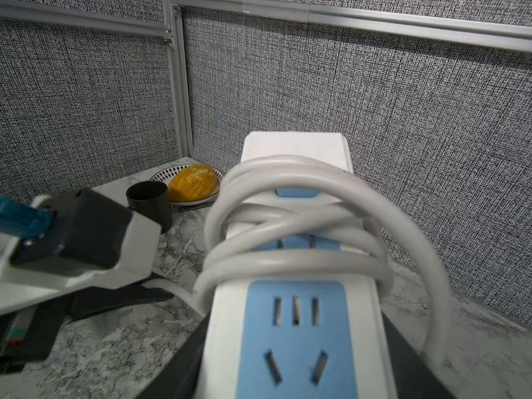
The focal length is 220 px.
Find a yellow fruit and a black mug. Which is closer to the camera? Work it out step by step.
Yellow fruit: at (193, 184), depth: about 63.1 cm
Black mug: at (155, 209), depth: about 52.5 cm
Comparison: 52.5 < 63.1
Closer: black mug
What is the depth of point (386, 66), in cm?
46.5
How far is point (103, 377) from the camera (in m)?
0.322
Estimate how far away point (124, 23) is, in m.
0.613
